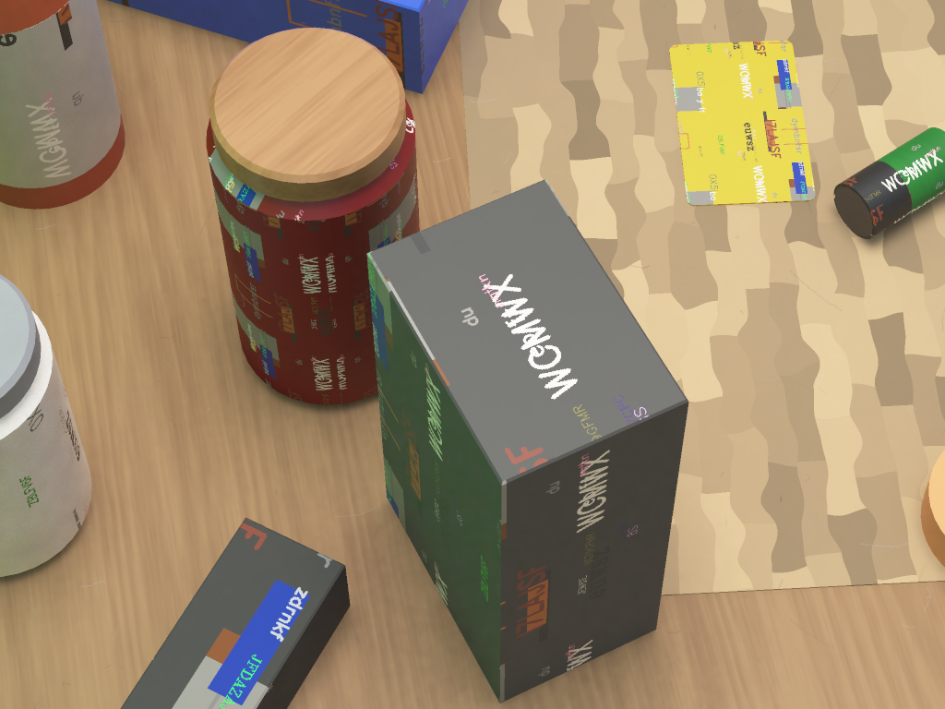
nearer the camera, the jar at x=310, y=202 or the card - The jar.
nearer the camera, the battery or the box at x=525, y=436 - The box.
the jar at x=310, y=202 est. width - 0.072 meters.
